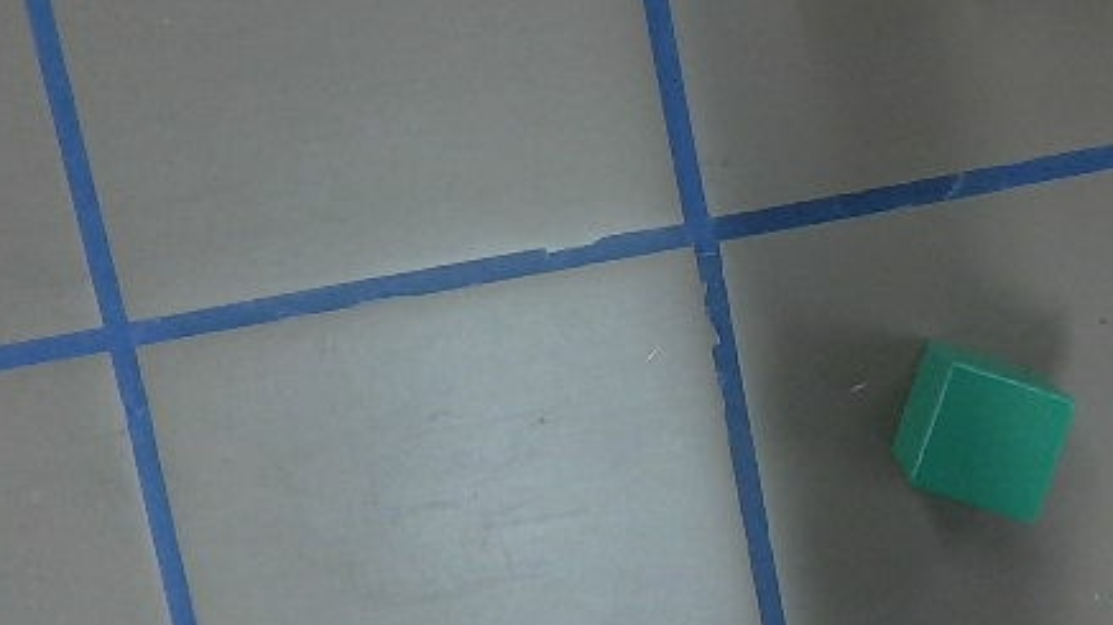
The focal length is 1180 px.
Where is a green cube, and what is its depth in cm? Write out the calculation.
Location: (981, 422)
Opposite edges: (904, 407), (1057, 458)
Apparent span = sqrt((1057 - 904)^2 + (458 - 407)^2) = 161 px
Physical span ≈ 6.0 cm
Depth = focal length * physical span / apparent span = 1180 * 6.0 / 161 = 44.0 cm
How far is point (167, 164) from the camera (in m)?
0.471
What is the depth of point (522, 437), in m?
0.483
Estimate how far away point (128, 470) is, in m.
0.483
